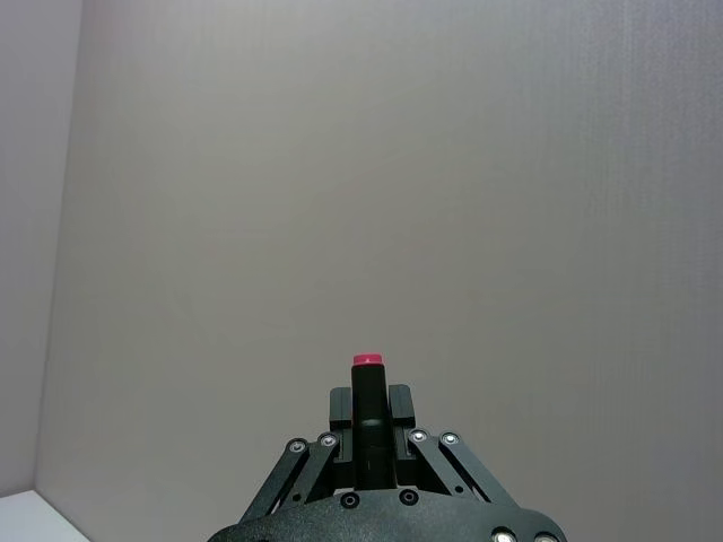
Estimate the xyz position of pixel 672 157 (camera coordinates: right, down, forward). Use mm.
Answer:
(147, -53, 206)

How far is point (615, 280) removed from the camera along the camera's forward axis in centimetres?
21.8

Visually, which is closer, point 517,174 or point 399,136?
point 517,174

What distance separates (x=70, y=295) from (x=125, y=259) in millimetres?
163

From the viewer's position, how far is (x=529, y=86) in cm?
24.9

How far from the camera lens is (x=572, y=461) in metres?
0.225

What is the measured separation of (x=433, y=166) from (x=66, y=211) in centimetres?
59.3

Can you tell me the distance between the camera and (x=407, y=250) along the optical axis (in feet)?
0.964

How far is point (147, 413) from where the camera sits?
1.541ft

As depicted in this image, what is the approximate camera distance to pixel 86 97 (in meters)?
0.620

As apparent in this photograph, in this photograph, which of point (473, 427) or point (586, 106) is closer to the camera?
point (586, 106)

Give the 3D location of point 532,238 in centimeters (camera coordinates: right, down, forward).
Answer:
(9.6, -1.8, 24.4)

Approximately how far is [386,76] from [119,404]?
457 millimetres

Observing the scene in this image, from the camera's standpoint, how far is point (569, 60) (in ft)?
0.773

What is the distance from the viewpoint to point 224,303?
407mm

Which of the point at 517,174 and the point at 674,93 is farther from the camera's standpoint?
the point at 517,174

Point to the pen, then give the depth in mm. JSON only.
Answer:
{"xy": [367, 390], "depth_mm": 150}

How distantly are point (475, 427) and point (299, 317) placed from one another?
0.512ft
